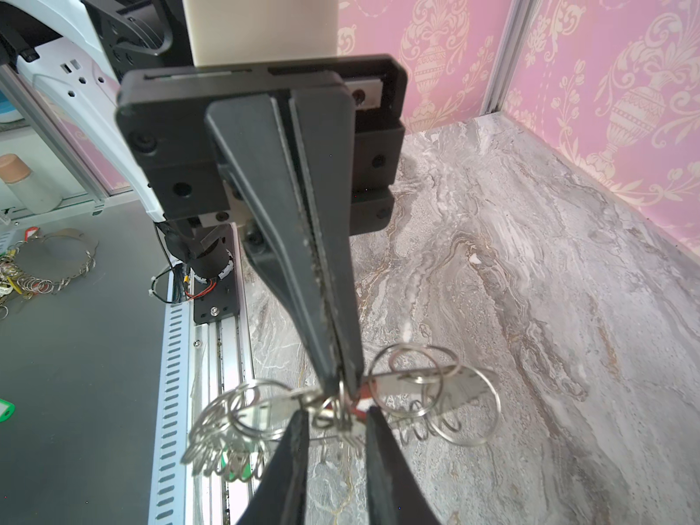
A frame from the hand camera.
- the point at <409, 225> to the point at <267, 186> depth separation: 486 mm.
- depth to the point at <600, 258>: 507 mm.
- farther from camera (the point at <680, 412> vs the point at <324, 33>): The point at <680, 412>.
- measured distance the point at <600, 258> to the point at <324, 33>: 587 mm.
- depth to the point at <22, 428>: 376 mm.
